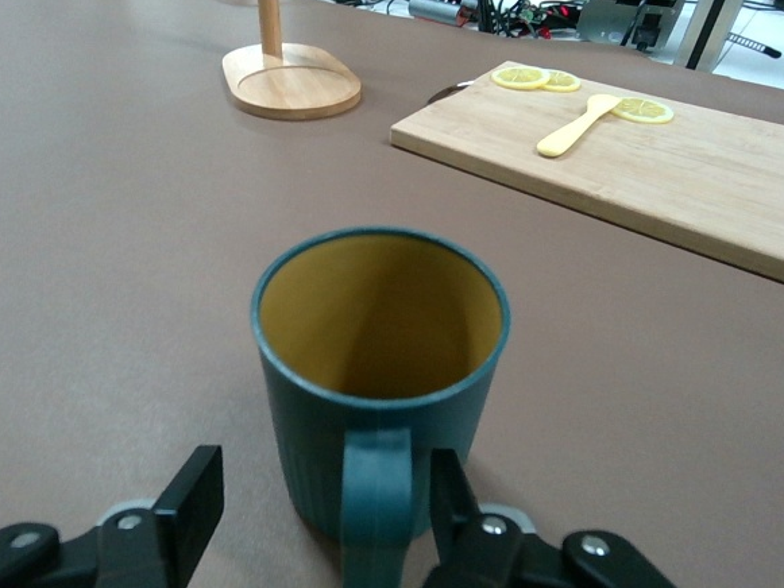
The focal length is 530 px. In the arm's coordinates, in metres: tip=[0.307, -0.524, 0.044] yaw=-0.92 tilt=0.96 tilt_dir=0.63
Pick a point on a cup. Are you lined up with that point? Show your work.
Cup: at (379, 322)
Where the gripper would land if lowered vertically: (326, 489)
Gap right in the image: about 0.021 m
Gap up in the image: about 0.073 m
Image right, in the arm's axes = (cos(yaw), sin(yaw)) = (cos(-0.92), sin(-0.92)) = (0.606, -0.796)
Image up, in the arm's axes = (-sin(yaw), cos(yaw)) = (0.796, 0.606)
Move = gap right * image right + gap up * image up = 0.021 * (0.606, -0.796) + 0.073 * (0.796, 0.606) = (0.071, 0.028) m
Goal = tip + move = (0.307, -0.524) + (0.071, 0.028) = (0.378, -0.496) m
Length of the move = sqrt(0.071^2 + 0.028^2) = 0.076 m
Lined up (within 0.02 m)? 0.076 >= 0.02, so no
